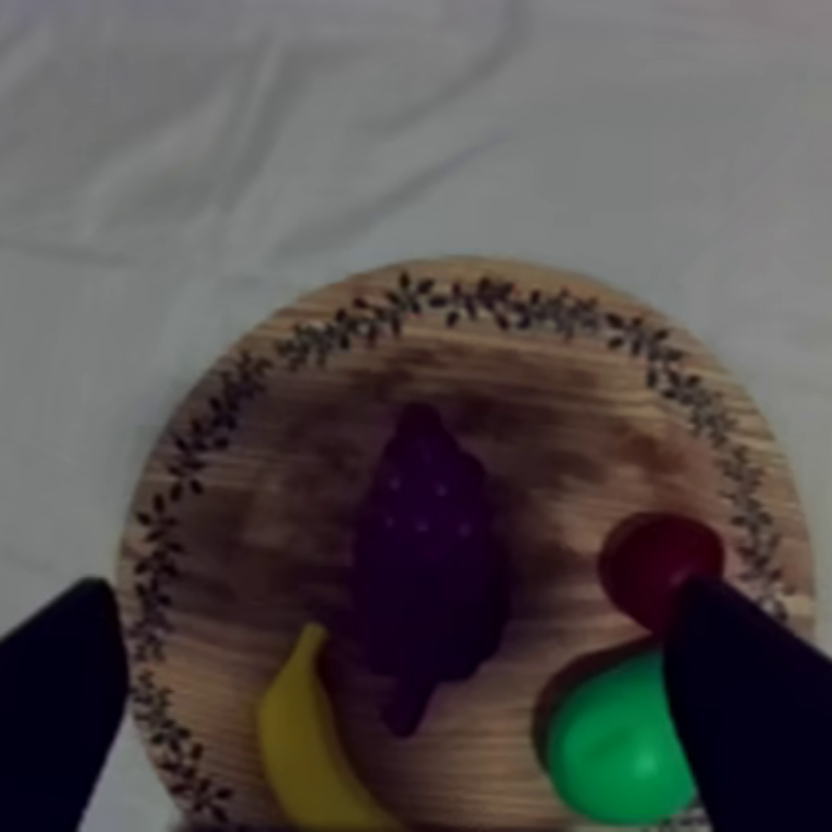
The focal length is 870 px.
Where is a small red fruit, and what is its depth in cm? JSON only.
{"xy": [664, 547], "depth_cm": 31.9}
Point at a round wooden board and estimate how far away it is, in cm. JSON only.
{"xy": [602, 417], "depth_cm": 36.9}
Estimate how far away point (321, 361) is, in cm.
38.4
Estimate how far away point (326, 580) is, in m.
0.369
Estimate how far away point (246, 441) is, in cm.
38.0
